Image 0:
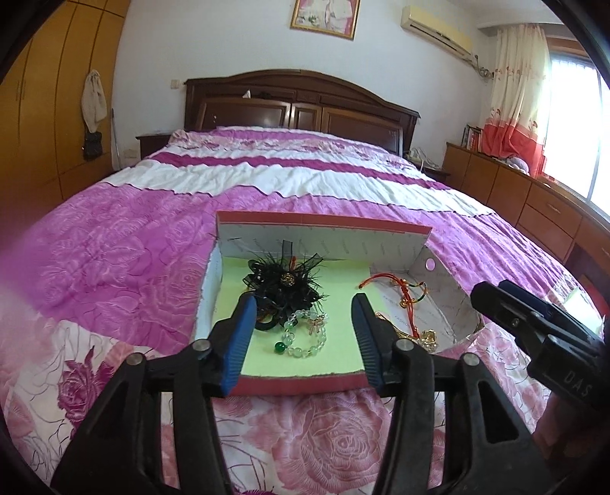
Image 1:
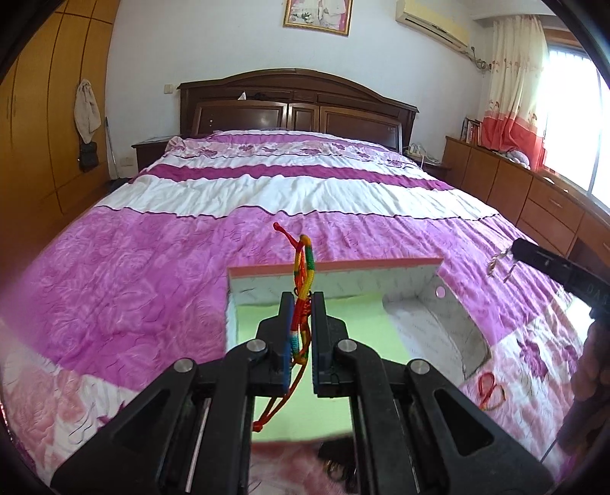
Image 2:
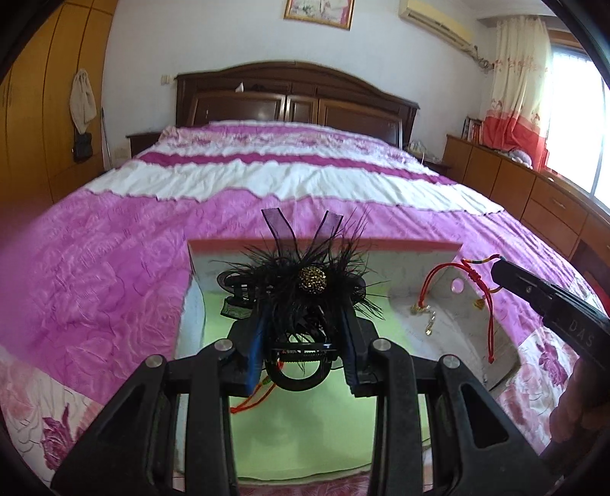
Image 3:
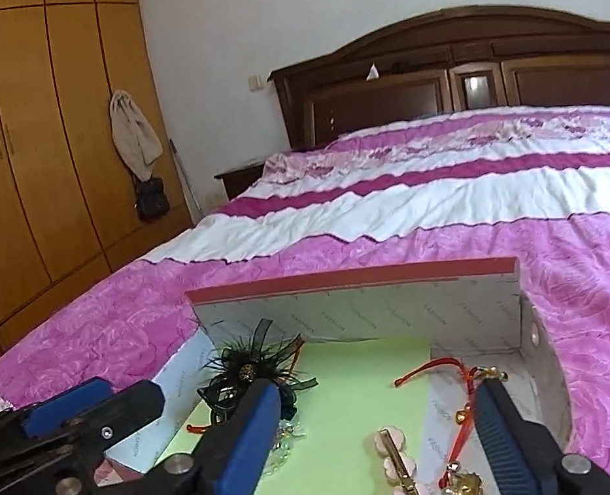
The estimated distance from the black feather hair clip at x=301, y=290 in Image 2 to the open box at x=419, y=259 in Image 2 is 0.169 m.
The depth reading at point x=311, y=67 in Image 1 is 1.506 m.
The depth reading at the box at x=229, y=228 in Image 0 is 0.246 m.
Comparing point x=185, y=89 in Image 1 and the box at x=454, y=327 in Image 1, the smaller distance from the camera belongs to the box at x=454, y=327 in Image 1.
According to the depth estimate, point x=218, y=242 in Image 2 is 0.173 m from the camera.
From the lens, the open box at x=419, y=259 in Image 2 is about 0.221 m away.
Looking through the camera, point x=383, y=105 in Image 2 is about 1.653 m away.
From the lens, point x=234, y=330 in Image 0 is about 0.086 m away.
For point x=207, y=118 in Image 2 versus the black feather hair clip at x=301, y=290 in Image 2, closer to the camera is the black feather hair clip at x=301, y=290 in Image 2.
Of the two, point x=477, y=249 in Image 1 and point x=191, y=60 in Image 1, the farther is point x=191, y=60 in Image 1.
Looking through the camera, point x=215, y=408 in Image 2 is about 0.049 m away.
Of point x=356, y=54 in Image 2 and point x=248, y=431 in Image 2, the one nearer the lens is point x=248, y=431 in Image 2.
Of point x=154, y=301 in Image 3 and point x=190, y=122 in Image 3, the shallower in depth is point x=154, y=301 in Image 3.
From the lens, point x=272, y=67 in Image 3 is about 2.074 m away.
